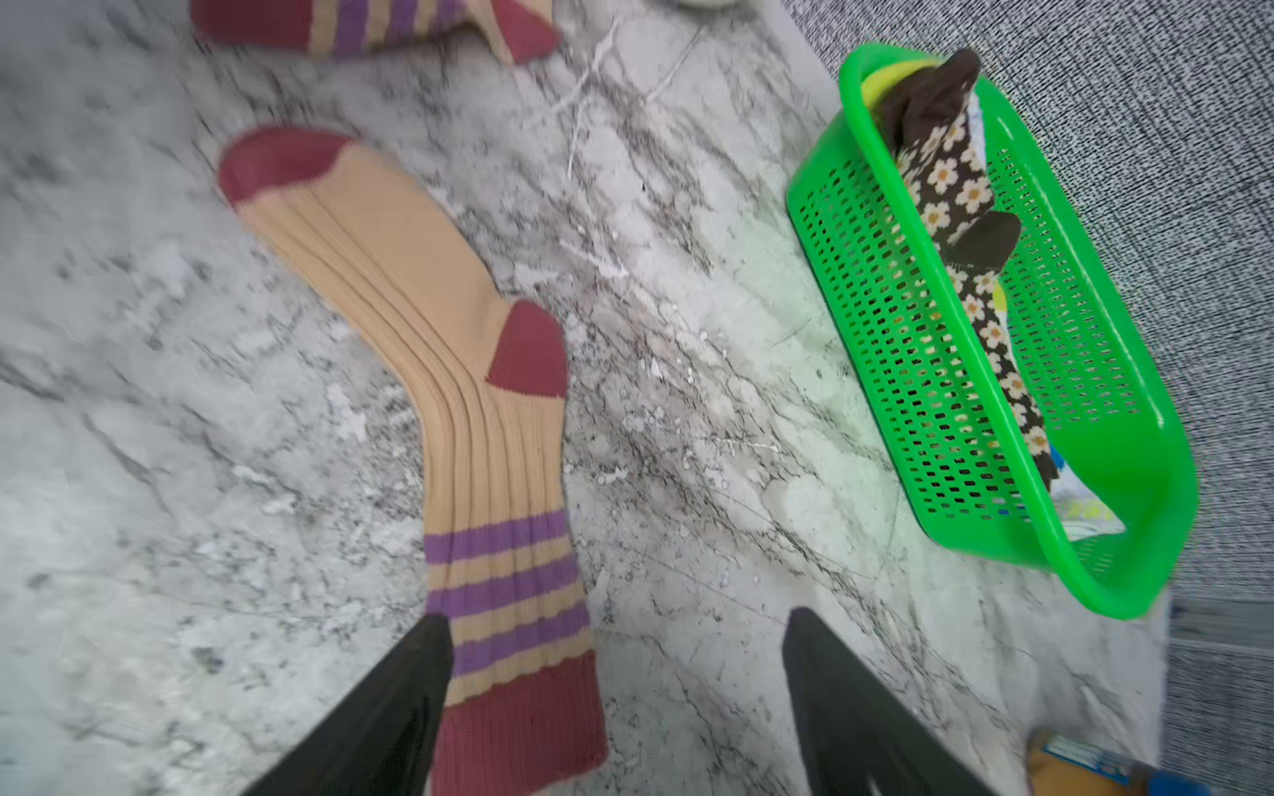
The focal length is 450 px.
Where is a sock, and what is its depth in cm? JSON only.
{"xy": [528, 37], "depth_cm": 28.2}
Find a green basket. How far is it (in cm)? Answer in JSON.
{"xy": [971, 476], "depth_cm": 29.4}
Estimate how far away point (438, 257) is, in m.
0.233
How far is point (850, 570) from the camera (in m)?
0.306
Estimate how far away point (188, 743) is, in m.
0.148
